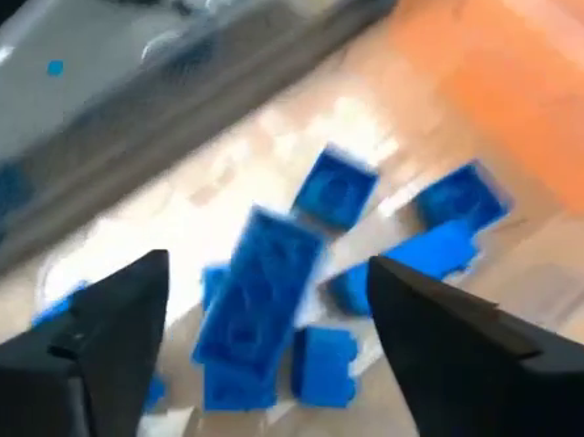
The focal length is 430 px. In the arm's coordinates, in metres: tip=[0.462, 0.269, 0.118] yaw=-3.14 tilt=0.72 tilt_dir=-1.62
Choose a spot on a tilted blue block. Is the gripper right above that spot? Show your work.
Tilted blue block: pixel (260, 298)
Going straight down, the gripper lands at: (250, 315)
Offset right in the picture ≈ 0.005 m
Offset up in the picture ≈ 0.007 m
Picture right, in the arm's axes = (cos(yaw), sin(yaw)) = (cos(-3.14), sin(-3.14)) = (-1.000, -0.002)
Picture up, in the arm's axes = (-sin(yaw), cos(yaw)) = (0.002, -1.000)
Move = offset right × picture right + offset up × picture up = 0.005 × (-1.000, -0.002) + 0.007 × (0.002, -1.000) = (-0.005, -0.007) m
New position = tip + move = (0.462, 0.269) + (-0.005, -0.007) = (0.457, 0.262) m
Length of the move = √((-0.005)² + (-0.007)²) = 0.009 m
Lined up (within 0.02 m)? 0.009 < 0.02, so yes
